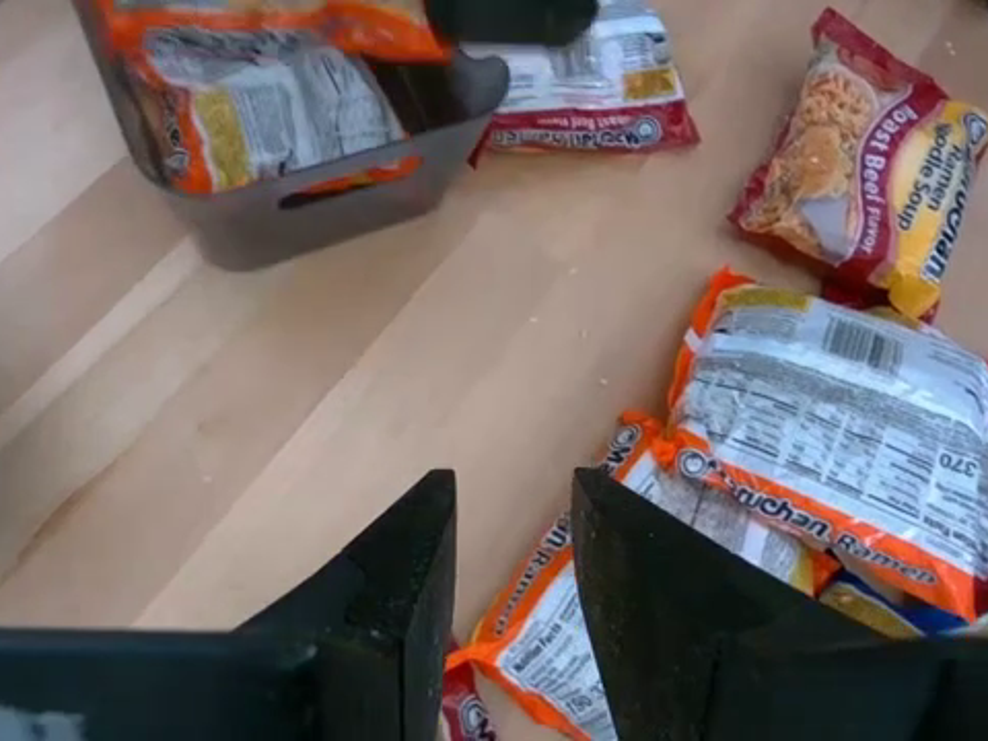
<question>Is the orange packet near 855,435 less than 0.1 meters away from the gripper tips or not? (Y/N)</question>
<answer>N</answer>
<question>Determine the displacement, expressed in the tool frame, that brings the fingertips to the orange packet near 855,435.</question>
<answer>0.150 meters to the right, 0.055 meters down and 0.141 meters forward</answer>
